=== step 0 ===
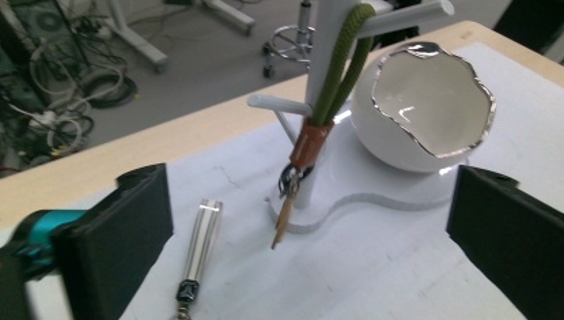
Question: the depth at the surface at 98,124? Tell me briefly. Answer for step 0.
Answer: Close to 121.4 cm.

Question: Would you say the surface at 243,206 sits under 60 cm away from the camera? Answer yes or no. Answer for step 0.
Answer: Yes

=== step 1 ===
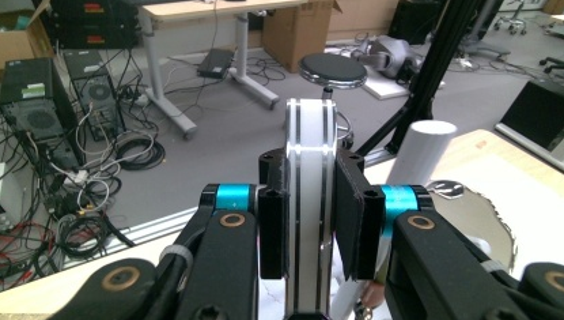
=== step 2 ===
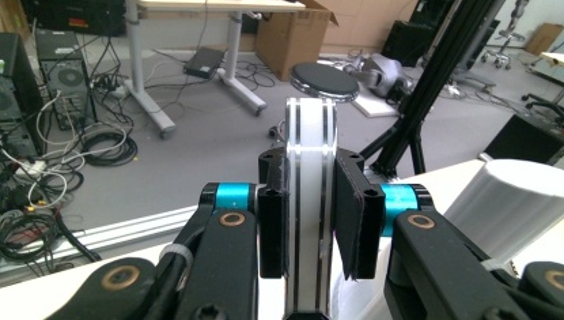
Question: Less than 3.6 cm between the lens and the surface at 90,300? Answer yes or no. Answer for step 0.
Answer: No

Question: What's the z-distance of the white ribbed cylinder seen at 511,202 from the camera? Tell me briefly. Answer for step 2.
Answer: Around 7.3 cm.

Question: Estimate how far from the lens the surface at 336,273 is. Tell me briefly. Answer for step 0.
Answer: Around 26.1 cm.

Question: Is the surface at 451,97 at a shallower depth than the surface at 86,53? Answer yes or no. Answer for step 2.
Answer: No

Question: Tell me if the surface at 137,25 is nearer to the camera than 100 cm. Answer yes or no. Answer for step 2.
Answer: No

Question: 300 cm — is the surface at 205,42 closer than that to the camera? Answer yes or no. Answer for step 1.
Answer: Yes

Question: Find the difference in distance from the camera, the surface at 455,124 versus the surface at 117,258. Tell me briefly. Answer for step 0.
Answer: Around 25.3 cm, I think.

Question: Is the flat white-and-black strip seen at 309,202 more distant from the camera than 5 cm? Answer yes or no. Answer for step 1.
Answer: Yes

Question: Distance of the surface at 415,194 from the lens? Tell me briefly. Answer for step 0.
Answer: Approximately 30.3 cm.

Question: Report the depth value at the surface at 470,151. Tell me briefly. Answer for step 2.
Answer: Close to 202.3 cm.

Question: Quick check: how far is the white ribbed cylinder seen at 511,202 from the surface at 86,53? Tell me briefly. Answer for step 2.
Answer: Approximately 246.1 cm.

